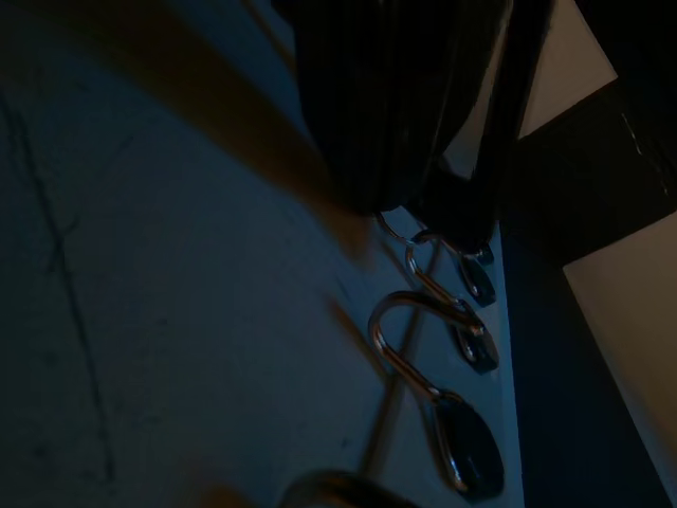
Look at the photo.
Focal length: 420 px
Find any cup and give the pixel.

I can't find the cup in this picture.

Point to any curved hooks, then give the depth in cm.

[377, 329], 7.9 centimeters

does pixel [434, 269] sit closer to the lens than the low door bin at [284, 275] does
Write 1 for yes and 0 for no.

I can't tell, because I don't see any low door bin.

